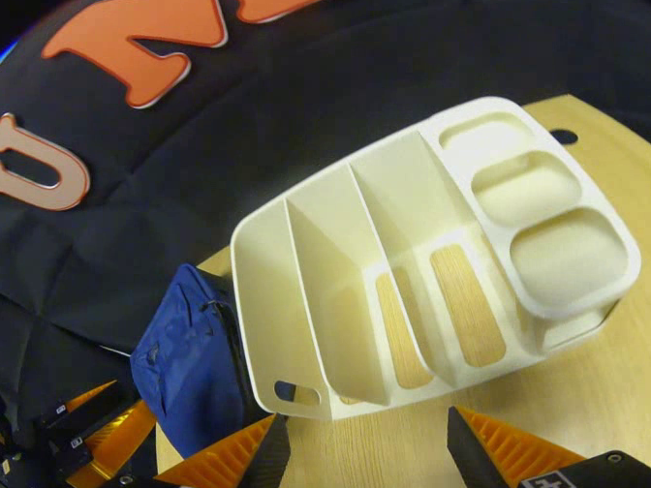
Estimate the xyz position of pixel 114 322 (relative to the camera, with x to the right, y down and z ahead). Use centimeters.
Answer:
(-62.0, 22.6, 72.1)

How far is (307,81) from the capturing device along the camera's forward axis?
0.386 m

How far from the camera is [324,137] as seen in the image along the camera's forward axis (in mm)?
483

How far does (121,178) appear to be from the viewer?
477 mm

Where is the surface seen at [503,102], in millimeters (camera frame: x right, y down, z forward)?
(160, -162, 230)

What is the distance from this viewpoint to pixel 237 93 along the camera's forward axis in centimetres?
38.4

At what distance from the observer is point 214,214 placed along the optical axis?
613mm

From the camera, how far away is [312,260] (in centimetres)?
31.9

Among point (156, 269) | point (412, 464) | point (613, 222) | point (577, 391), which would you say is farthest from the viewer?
point (156, 269)

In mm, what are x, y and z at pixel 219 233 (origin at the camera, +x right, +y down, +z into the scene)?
(-242, -32, 681)

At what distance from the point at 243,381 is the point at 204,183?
386 mm

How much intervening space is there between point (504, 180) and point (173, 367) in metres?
0.524

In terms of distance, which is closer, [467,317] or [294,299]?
[467,317]

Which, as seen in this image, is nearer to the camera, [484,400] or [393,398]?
[484,400]

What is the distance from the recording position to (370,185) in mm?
307

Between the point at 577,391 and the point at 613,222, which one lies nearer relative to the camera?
the point at 613,222

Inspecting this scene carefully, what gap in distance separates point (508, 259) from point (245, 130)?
421 mm

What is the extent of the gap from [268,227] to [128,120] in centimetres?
31.6

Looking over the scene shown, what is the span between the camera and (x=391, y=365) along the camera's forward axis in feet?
1.140

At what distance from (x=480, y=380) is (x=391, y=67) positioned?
0.475 metres

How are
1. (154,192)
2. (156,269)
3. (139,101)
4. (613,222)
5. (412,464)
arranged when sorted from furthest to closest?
1. (156,269)
2. (154,192)
3. (139,101)
4. (412,464)
5. (613,222)

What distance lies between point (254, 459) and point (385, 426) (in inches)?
11.55

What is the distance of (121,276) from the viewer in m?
0.634
